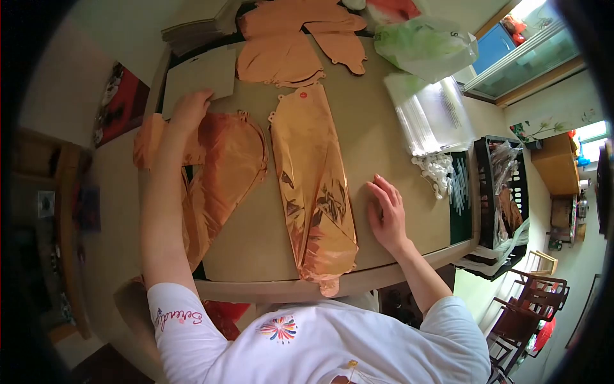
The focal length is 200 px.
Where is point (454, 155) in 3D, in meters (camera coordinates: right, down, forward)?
(0.387, -0.094, 0.425)

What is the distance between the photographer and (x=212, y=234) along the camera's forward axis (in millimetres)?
370

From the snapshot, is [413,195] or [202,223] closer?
[202,223]

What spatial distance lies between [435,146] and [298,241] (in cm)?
37.4

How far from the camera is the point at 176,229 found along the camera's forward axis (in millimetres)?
254

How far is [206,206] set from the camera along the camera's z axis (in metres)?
0.371

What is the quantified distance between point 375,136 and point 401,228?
0.202 m

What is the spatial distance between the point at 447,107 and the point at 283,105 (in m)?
0.423

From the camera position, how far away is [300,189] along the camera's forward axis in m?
0.379

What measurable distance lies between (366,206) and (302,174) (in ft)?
0.469

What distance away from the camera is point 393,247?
0.349 metres

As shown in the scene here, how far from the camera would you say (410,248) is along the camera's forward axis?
0.351 meters

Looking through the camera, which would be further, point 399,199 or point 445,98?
point 445,98

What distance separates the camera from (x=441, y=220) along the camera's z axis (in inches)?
15.93

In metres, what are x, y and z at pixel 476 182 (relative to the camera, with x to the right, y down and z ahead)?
(0.476, -0.022, 0.420)

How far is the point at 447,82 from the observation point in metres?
0.404

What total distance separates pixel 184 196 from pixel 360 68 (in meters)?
0.504

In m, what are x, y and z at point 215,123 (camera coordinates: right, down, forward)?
(-0.212, -0.147, 0.378)

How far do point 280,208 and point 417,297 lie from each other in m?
0.358

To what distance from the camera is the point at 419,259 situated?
1.118 feet
